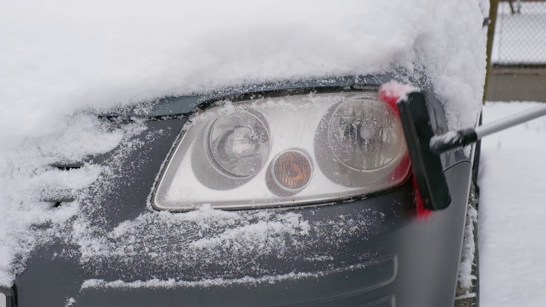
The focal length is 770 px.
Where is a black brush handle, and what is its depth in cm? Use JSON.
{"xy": [452, 140], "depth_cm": 127.0}
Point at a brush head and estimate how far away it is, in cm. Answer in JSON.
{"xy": [422, 151], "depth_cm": 129.8}
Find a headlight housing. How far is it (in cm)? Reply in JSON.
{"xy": [286, 152], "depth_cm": 135.3}
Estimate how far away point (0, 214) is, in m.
1.327
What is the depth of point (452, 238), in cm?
147.7
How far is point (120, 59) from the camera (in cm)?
136.2
